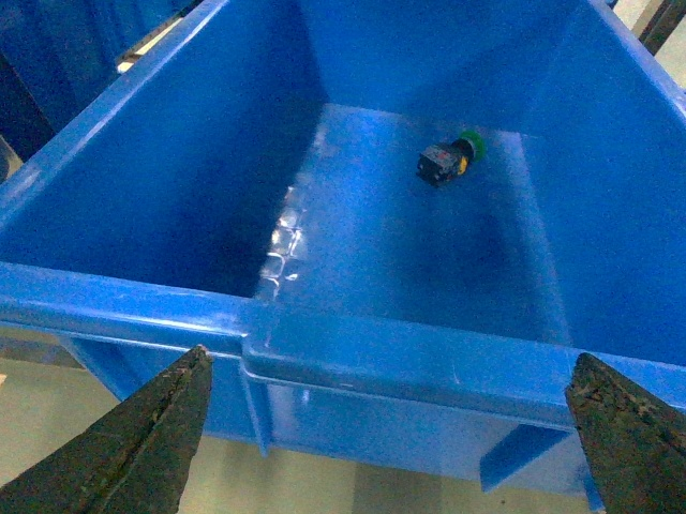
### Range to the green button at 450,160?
Maybe 452 mm.

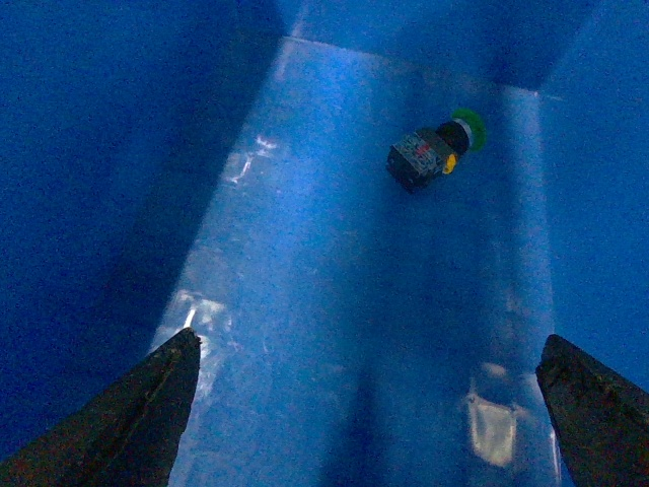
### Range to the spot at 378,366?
Maybe 268 mm.

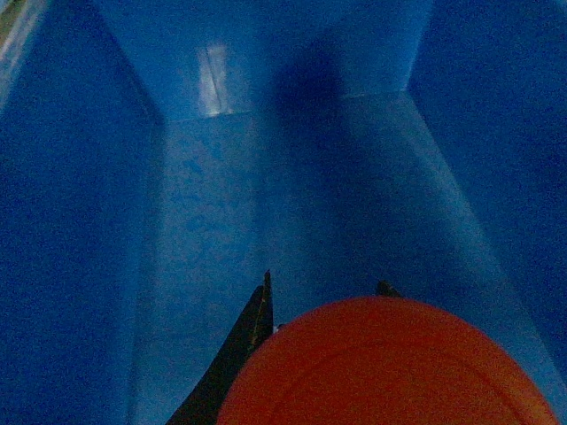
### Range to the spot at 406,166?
Maybe 365 mm.

